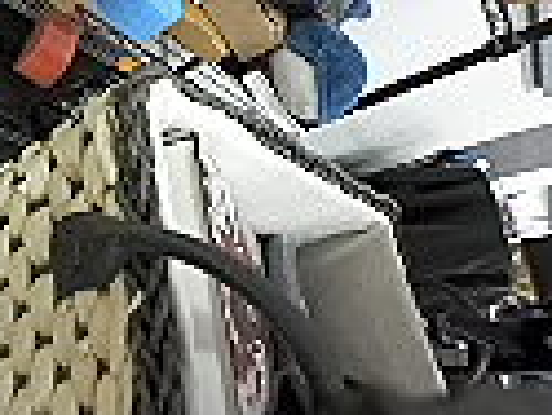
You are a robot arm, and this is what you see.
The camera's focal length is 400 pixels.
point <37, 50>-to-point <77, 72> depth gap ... 64 millimetres.
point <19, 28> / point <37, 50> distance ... 48 millimetres.
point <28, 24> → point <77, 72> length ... 57 millimetres.
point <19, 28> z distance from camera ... 340 millimetres.
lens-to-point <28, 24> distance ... 348 millimetres.
